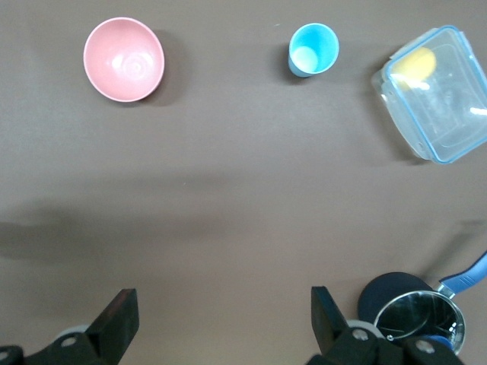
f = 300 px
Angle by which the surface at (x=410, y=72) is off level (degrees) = 10
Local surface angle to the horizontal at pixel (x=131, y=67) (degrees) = 2
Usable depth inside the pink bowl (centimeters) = 3.7
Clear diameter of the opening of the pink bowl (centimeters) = 12.1
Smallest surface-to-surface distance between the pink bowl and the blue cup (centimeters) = 20.6
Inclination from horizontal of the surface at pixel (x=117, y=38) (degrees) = 39
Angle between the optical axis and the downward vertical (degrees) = 9
